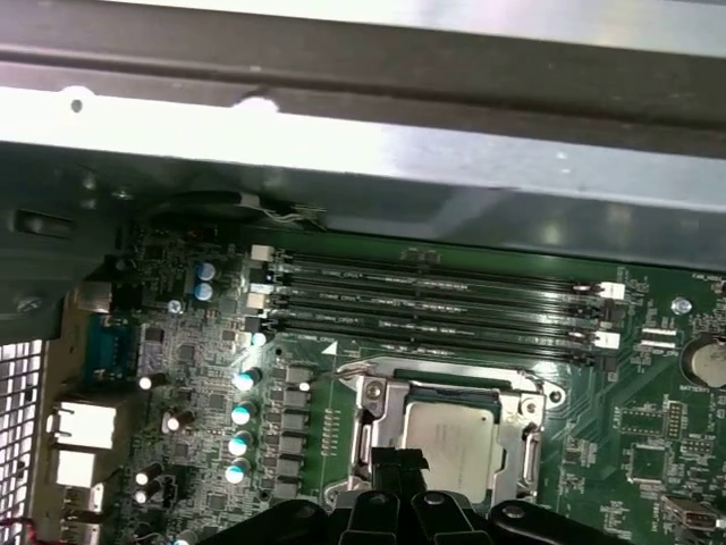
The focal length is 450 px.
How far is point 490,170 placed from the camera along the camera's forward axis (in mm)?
56

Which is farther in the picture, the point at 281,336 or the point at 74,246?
the point at 281,336

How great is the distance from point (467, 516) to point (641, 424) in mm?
138

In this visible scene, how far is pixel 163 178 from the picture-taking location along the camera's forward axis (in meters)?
0.140

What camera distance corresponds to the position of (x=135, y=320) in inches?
8.15

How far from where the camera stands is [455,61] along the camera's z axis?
0.054m

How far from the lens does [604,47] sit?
0.177 feet

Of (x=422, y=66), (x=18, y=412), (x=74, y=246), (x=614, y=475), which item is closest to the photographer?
(x=422, y=66)

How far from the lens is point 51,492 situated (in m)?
0.182

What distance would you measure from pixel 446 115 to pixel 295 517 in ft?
0.298

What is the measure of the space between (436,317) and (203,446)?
0.122m

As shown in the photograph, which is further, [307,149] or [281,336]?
[281,336]

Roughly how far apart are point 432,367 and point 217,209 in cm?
11.5

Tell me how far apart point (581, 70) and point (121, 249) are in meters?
0.201

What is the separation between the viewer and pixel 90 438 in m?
0.177

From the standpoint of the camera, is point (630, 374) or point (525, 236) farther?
point (630, 374)

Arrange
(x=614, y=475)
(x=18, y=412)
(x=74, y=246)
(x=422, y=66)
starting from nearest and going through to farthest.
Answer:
(x=422, y=66), (x=74, y=246), (x=18, y=412), (x=614, y=475)

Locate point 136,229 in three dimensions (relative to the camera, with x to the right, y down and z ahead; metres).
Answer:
(-0.104, -0.023, 0.208)

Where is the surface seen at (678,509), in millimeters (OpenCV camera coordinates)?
(137, 99, 191)

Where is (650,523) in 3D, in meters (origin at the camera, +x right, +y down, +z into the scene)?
(0.130, 0.110, 0.200)

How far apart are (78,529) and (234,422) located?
0.077m

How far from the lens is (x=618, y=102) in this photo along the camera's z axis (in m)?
0.054

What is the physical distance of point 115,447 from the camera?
181mm
